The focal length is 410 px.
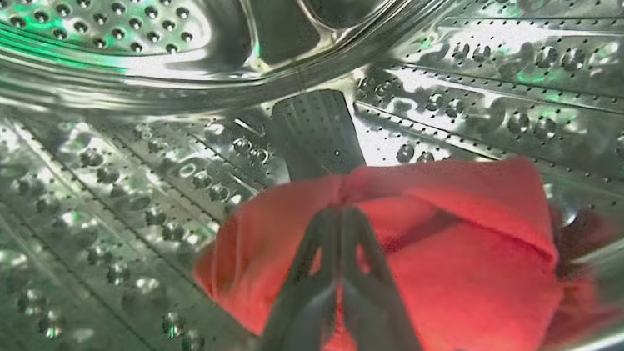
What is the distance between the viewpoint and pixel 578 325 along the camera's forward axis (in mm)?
135

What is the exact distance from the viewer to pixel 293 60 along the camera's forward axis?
0.390 metres

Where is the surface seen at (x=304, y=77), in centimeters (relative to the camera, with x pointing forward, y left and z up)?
(38.9, 0.6, 9.1)

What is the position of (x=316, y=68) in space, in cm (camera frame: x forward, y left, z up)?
(39.0, -0.5, 9.9)

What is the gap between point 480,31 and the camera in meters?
0.326

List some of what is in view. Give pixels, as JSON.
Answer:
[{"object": "drum", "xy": [66, 183]}]

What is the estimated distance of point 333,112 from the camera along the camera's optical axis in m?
0.355

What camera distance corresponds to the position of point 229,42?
1.189 ft

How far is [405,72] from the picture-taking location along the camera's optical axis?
358 millimetres

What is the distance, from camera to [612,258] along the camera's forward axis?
14.5 cm

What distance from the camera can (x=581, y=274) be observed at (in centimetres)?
14.8
